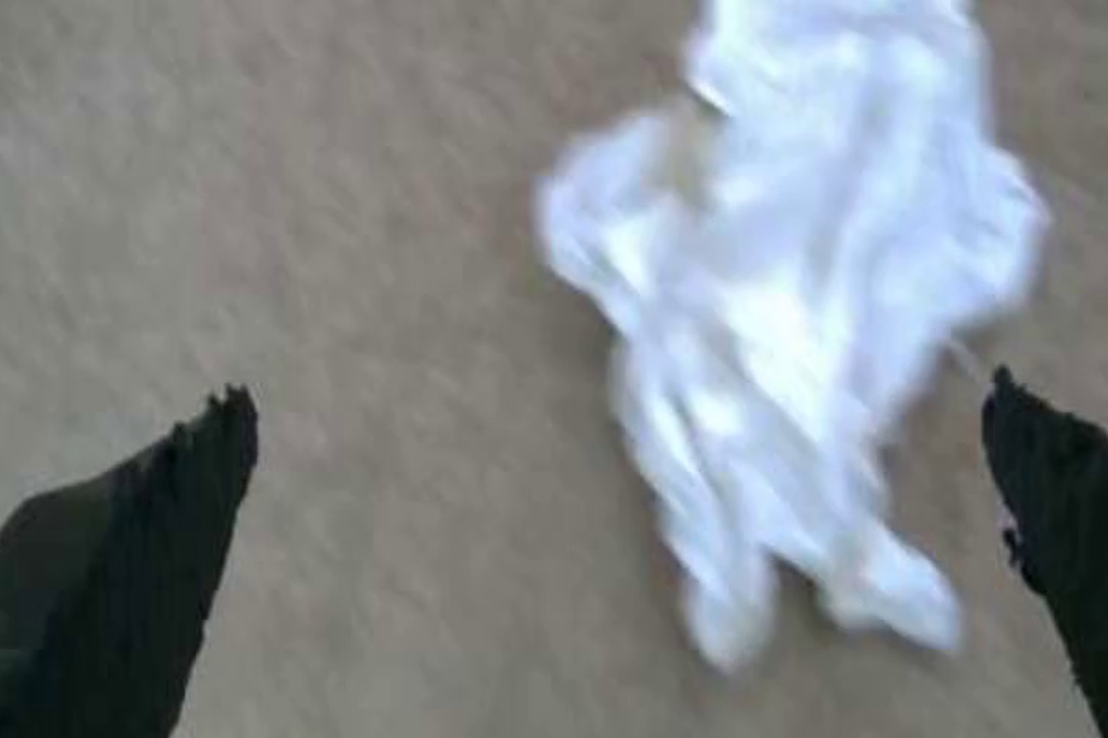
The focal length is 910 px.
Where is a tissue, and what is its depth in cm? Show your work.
Location: (794, 298)
Edges: (539, 244), (964, 333)
Span in the image = sqrt((964 - 539)**2 + (333 - 244)**2) = 434 px
Real span ~ 10.0 cm
Distance = focal length * real span / span in the image = 910 * 10.0 / 434 = 21.0 cm
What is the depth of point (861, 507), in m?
0.203
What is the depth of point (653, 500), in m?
0.210
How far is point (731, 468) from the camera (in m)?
0.201
